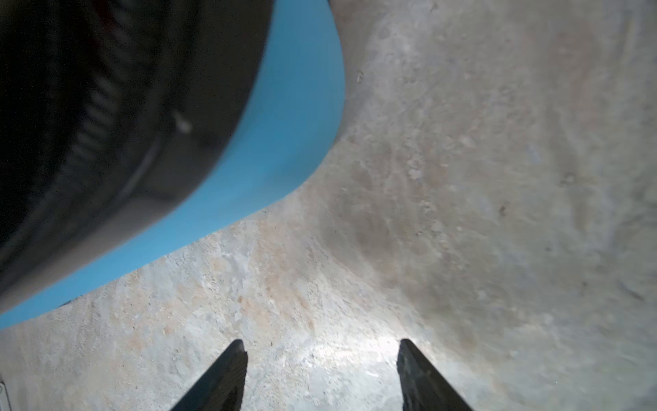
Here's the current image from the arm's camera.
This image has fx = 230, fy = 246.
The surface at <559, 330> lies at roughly 3.8 inches from the camera.
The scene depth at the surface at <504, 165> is 3.8 inches.
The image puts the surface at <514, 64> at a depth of 3.6 inches.
